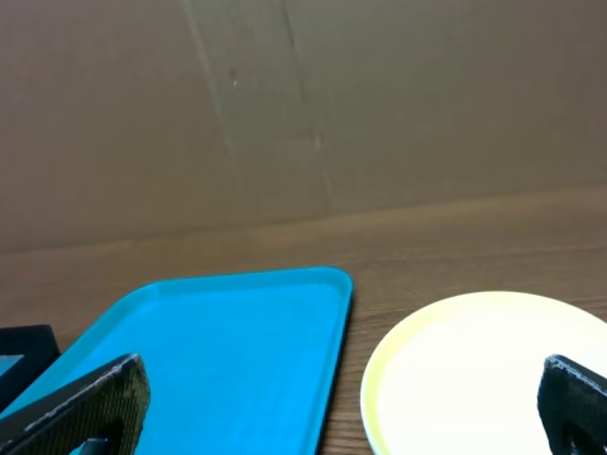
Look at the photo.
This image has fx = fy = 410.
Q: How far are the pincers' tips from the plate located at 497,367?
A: That's about 250 millimetres.
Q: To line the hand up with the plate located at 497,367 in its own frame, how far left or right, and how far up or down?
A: It's 115 millimetres right and 151 millimetres down.
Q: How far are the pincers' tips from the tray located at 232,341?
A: That's about 341 millimetres.
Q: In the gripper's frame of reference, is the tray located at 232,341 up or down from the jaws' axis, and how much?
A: It's 203 millimetres down in the gripper's frame.
